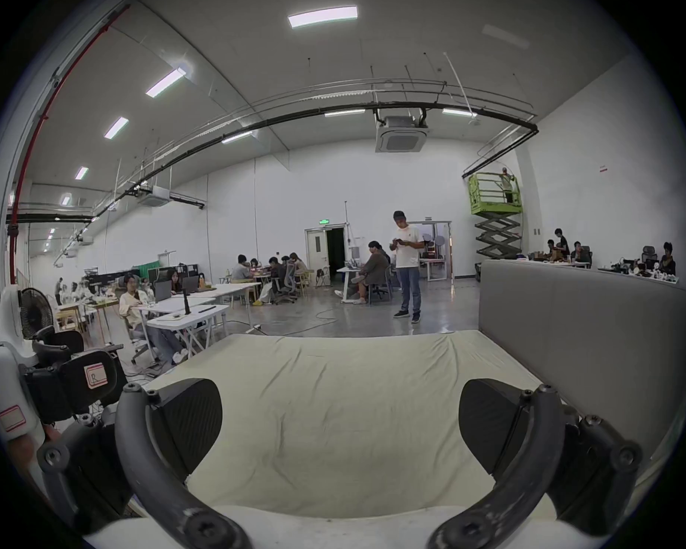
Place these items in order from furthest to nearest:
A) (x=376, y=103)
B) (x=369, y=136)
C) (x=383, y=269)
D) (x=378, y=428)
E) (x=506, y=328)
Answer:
(x=369, y=136), (x=383, y=269), (x=376, y=103), (x=506, y=328), (x=378, y=428)

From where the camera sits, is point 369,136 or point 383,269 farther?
point 369,136

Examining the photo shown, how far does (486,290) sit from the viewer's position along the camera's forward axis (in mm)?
1215

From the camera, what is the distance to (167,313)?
4.543 feet

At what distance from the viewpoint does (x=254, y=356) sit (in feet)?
3.945

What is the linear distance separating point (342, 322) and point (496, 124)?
7.762 meters

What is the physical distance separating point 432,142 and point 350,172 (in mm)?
3388

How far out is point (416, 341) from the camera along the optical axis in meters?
1.310

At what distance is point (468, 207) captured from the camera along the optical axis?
21.584 feet

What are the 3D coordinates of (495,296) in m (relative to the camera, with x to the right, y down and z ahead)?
(0.951, 0.135, 1.094)

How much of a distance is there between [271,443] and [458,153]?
9.054 metres

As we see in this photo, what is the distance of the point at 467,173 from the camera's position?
617.0 centimetres

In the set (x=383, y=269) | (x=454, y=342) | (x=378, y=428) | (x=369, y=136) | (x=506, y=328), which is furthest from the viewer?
(x=369, y=136)

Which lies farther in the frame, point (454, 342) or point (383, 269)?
point (383, 269)

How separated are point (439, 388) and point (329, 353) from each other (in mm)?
688

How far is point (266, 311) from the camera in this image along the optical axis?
14.535ft

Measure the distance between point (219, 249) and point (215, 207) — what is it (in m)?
1.865

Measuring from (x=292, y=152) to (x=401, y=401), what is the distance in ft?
27.930

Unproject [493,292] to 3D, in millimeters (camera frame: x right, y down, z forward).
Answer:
(953, 109, 1118)

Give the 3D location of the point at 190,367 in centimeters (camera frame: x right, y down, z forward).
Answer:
(-93.5, 56.9, 99.6)

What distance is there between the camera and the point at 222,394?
78.5 cm

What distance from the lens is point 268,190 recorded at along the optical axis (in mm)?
7365
